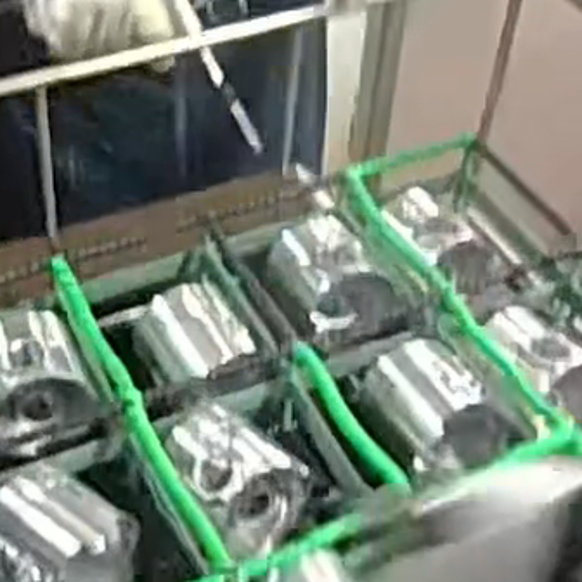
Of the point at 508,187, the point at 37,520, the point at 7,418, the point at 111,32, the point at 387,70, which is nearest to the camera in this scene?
the point at 37,520

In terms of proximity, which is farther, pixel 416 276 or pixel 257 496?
pixel 416 276

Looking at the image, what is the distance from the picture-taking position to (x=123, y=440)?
32.53 inches

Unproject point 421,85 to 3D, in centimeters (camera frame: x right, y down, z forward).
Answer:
(19.2, -30.4, 176.6)

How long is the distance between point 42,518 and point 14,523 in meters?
0.019

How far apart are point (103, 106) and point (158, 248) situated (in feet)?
0.868

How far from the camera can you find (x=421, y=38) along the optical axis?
1737 mm

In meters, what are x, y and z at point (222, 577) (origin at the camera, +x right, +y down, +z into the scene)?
(-0.042, 0.175, 0.708)

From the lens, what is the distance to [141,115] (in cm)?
118.0

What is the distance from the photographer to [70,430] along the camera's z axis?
0.871 m

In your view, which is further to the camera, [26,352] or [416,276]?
[416,276]

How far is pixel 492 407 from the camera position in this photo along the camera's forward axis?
0.878 m

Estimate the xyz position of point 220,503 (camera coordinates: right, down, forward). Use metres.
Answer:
(-0.047, 0.142, 0.775)

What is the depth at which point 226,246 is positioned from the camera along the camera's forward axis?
93.9 cm

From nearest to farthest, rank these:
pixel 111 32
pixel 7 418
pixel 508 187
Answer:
pixel 7 418, pixel 111 32, pixel 508 187

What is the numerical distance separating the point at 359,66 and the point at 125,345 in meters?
0.836

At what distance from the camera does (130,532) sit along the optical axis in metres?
0.766

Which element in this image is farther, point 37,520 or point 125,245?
point 125,245

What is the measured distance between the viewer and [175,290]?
0.903m

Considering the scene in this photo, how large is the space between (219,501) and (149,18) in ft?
1.282

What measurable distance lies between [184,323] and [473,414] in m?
0.226

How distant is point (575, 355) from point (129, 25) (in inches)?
16.83

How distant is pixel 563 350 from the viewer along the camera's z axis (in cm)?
88.5
